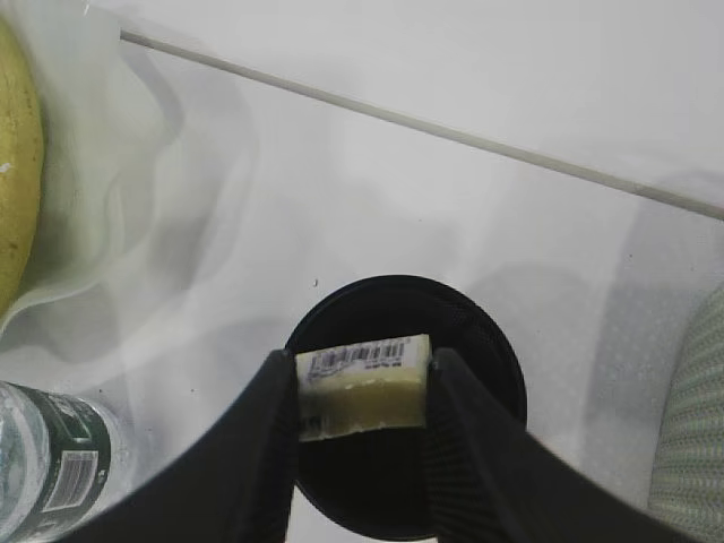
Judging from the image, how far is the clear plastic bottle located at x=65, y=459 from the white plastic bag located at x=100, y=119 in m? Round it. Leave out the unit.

0.19

